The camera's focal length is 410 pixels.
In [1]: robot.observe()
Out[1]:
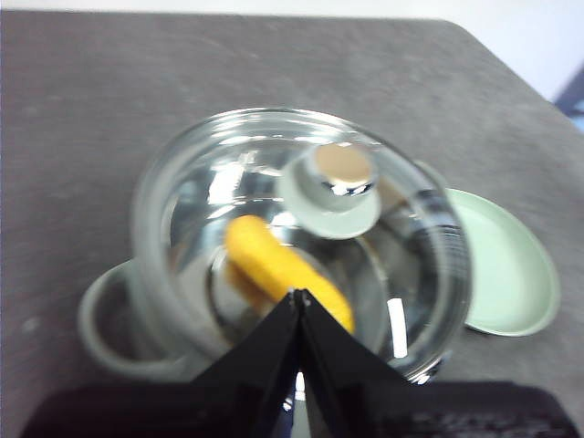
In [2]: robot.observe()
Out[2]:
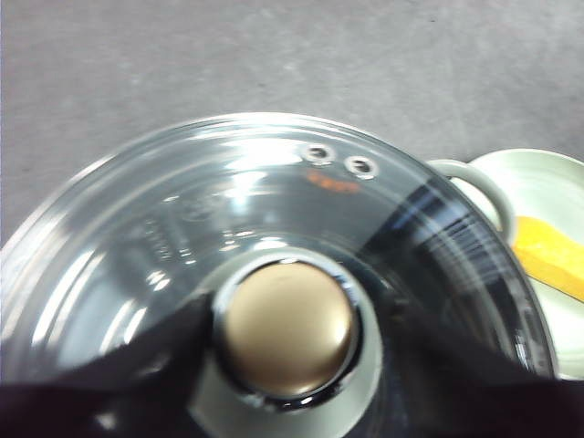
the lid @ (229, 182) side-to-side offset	left by 3.6 cm
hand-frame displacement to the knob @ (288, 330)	left by 0.3 cm, down by 0.2 cm and back by 1.1 cm
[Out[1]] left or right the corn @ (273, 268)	left
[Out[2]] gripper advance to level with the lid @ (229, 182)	9.5 cm
